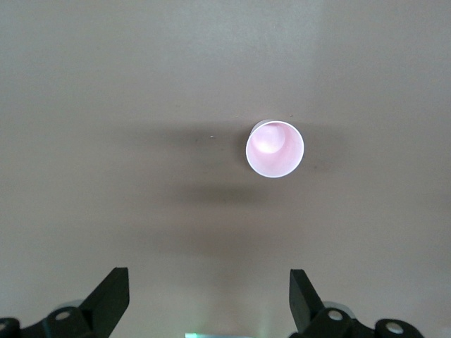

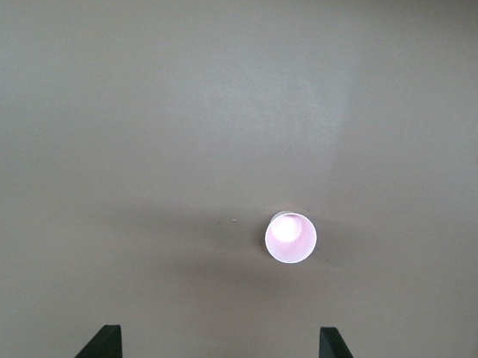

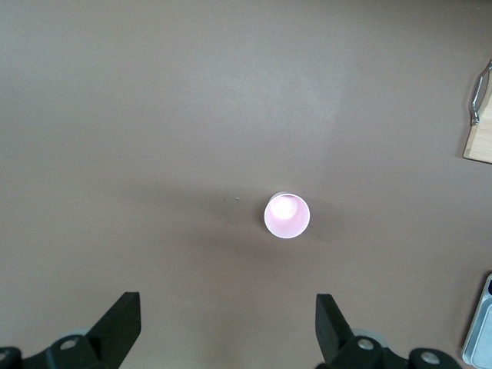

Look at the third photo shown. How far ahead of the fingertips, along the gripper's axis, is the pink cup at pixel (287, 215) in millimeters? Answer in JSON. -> {"answer_mm": 418}
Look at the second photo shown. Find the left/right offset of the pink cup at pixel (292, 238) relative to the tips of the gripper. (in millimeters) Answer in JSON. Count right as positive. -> {"right_mm": 94}
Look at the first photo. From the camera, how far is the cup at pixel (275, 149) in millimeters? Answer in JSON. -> {"answer_mm": 445}
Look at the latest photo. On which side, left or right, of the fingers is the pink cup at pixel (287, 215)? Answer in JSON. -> {"answer": "right"}
